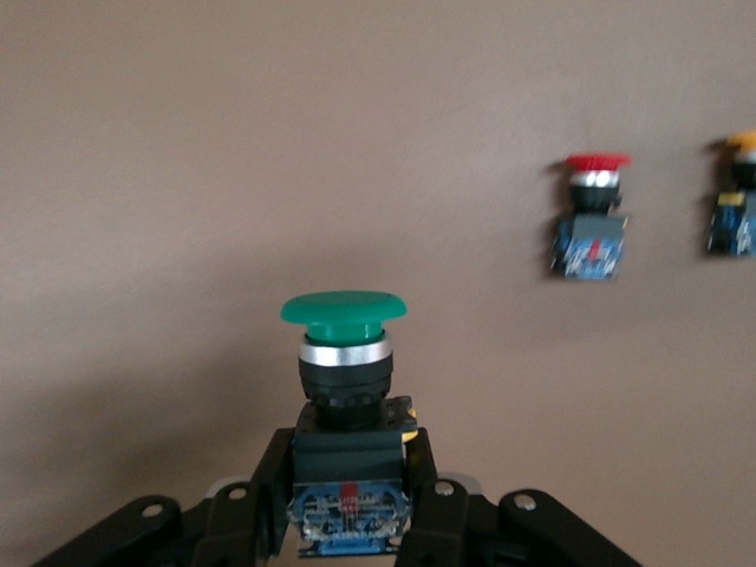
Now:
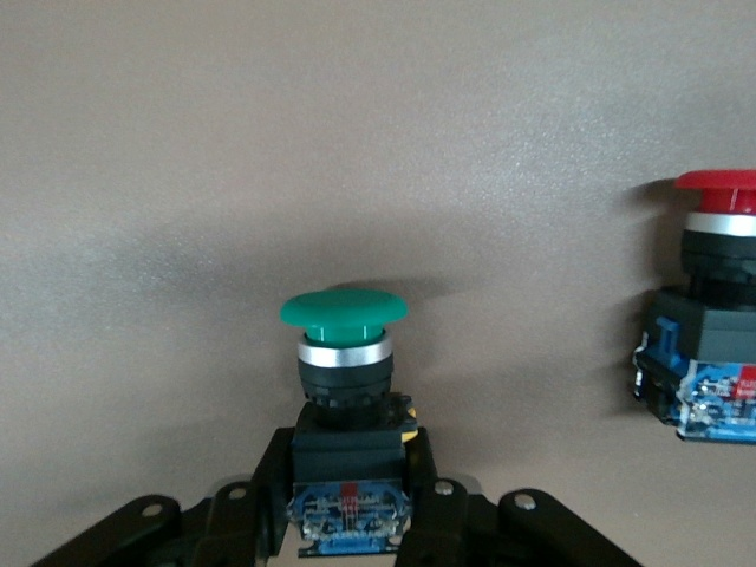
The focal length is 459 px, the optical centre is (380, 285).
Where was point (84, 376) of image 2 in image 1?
[267, 267]
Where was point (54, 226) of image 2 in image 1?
[255, 186]
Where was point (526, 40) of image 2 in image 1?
[494, 94]
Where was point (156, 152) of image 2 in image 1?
[311, 148]
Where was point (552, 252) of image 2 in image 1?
[509, 197]
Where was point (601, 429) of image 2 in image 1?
[537, 288]
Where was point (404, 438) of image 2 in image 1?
on the gripper
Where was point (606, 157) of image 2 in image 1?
[534, 150]
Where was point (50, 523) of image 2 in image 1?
[244, 351]
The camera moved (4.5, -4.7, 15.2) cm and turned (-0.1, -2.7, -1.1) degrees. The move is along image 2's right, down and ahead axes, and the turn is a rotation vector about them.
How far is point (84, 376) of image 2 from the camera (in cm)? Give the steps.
In image 1: (267, 267)
Lens distortion: small
With the camera's turn undone = (267, 267) rotated by (0.1, 2.7, 1.1) degrees = (290, 264)
Parallax in x = 290 - 84 = 206 px
Pixels from centre = 290 - 380 = -90 px
Depth = (focal length · move right - pixels from centre · move ahead) / parallax = (459 · 4.5 - (-90) · 15.2) / 206 = (2065.5 - (-1368)) / 206 = 3433.5 / 206 = 16.7 cm
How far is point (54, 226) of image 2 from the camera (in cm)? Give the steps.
In image 1: (255, 186)
Lens distortion: small
With the camera's turn undone = (255, 186) rotated by (0.1, 2.7, 1.1) degrees = (280, 184)
Parallax in x = 280 - 54 = 226 px
Pixels from centre = 280 - 380 = -100 px
Depth = (focal length · move right - pixels from centre · move ahead) / parallax = (459 · 4.5 - (-100) · 15.2) / 226 = (2065.5 - (-1520)) / 226 = 3585.5 / 226 = 15.9 cm
